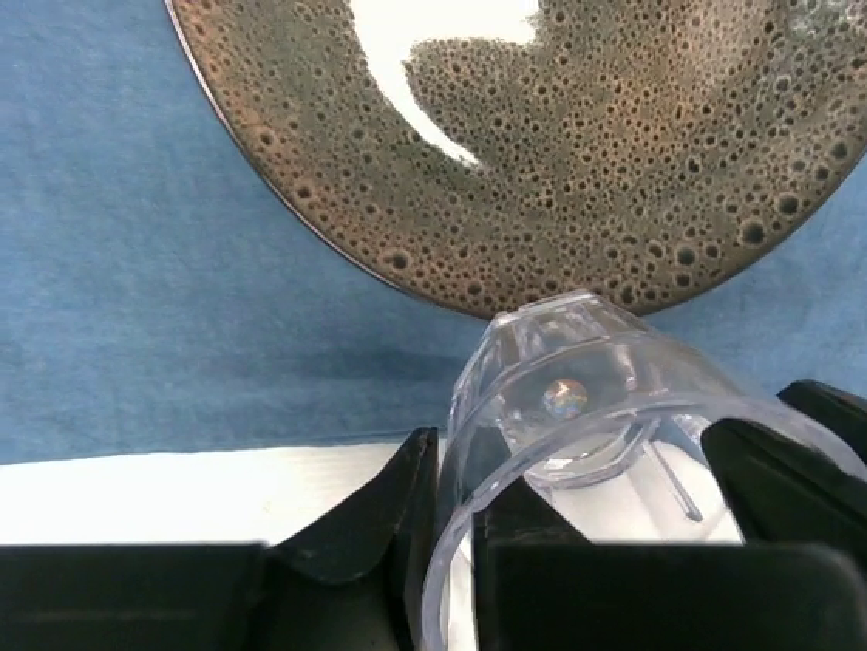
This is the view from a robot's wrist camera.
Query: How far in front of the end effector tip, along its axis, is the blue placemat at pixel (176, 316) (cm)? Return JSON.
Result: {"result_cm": 6.8}
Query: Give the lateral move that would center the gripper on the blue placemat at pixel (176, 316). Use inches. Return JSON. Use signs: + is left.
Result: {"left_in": 4.0}
